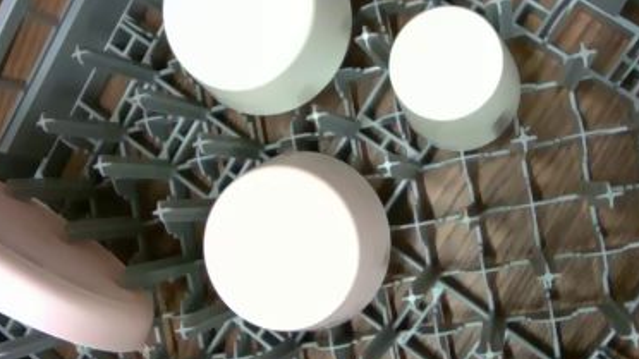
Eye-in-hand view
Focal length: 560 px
The camera sees the surface at x=138, y=275 at a depth of 38.5 centimetres.
The surface at x=4, y=352 has a depth from the camera of 39.9 centimetres.
Looking through the camera, the surface at x=517, y=270 is about 36.9 centimetres away.
Depth-wise, of the surface at x=69, y=327 and the surface at x=102, y=287, the nearer is the surface at x=69, y=327.
The depth of the surface at x=514, y=222 is 37.2 centimetres.
Looking through the camera, the surface at x=251, y=6 is about 33.9 centimetres away.
